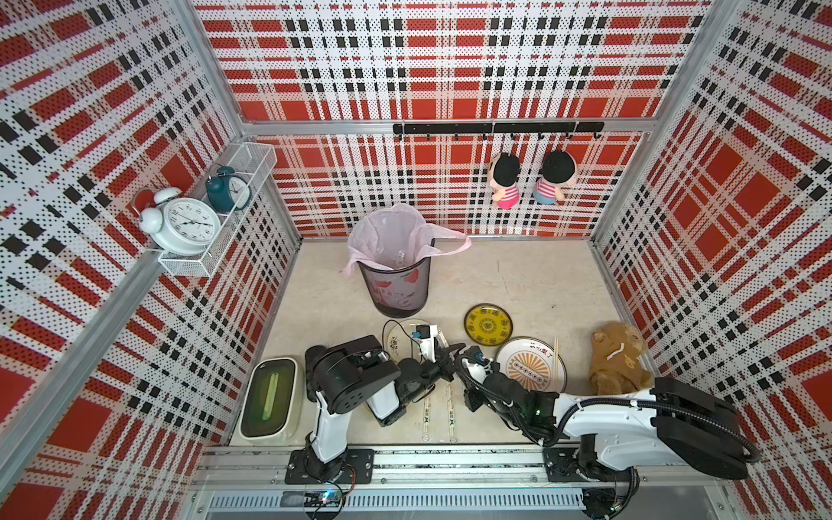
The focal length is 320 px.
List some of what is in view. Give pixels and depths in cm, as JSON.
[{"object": "doll with striped blue shirt", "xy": [559, 170], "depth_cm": 93.9}, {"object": "white alarm clock", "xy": [184, 226], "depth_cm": 63.8}, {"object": "teal alarm clock", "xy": [227, 192], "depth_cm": 72.2}, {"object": "pink plastic bin liner", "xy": [398, 236], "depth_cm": 98.7}, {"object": "aluminium base rail", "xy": [404, 479], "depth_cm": 74.6}, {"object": "doll with pink shirt", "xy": [505, 169], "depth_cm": 96.2}]
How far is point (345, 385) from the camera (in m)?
0.493
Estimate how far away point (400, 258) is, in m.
1.042
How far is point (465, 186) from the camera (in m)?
1.120
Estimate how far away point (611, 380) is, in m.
0.801
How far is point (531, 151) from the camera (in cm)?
100.7
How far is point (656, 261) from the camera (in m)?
0.958
